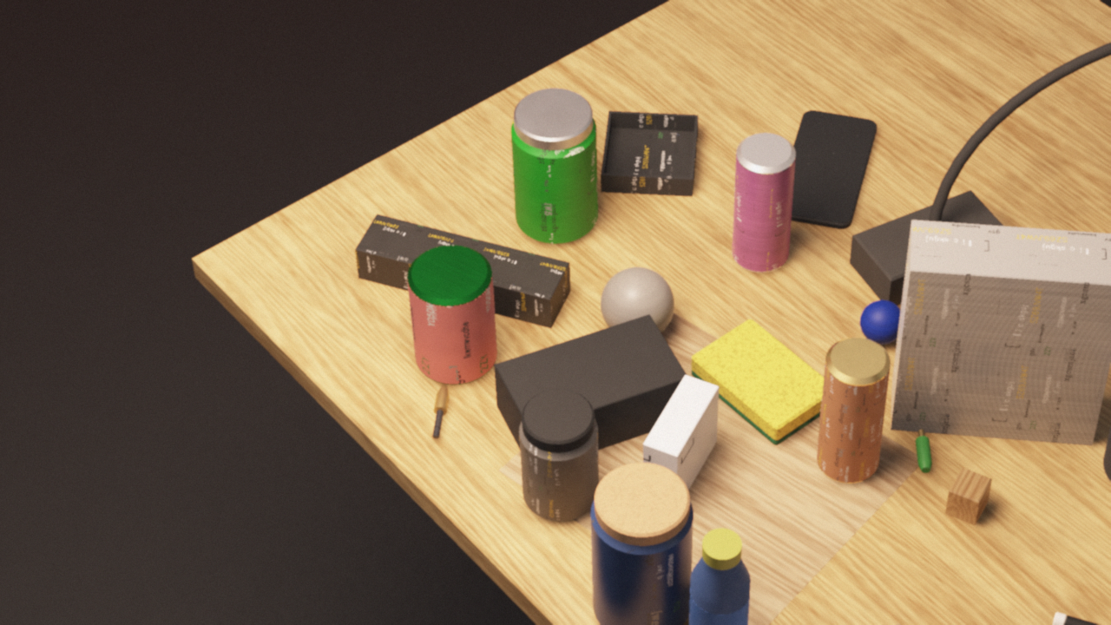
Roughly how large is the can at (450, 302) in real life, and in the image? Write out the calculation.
Actual size ≈ 12.5 cm
Edges: (447, 245), (456, 383)
Size in the image = √((456 − 447)² + (383 − 245)²) = 138 px
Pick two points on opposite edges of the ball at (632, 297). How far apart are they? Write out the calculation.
Actual size ≈ 6.4 cm
Edges: (602, 294), (673, 302)
Size in the image = √((673 − 602)² + (302 − 294)²) = 71 px
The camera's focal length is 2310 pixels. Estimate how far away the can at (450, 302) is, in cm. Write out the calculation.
Depth = focal length × actual size ÷ size in the image = 2310 × 12.5 ÷ 138 = 209.2 cm
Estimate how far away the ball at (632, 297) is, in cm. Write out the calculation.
Depth = focal length × actual size ÷ size in the image = 2310 × 6.4 ÷ 71 = 208.2 cm
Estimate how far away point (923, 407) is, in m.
1.985
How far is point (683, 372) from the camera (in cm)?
198.7
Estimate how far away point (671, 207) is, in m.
2.210
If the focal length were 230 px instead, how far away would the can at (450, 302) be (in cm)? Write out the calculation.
Depth = focal length × actual size ÷ size in the image = 230 × 12.5 ÷ 138 = 20.8 cm
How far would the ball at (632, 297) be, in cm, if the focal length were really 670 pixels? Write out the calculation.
Depth = focal length × actual size ÷ size in the image = 670 × 6.4 ÷ 71 = 60.4 cm
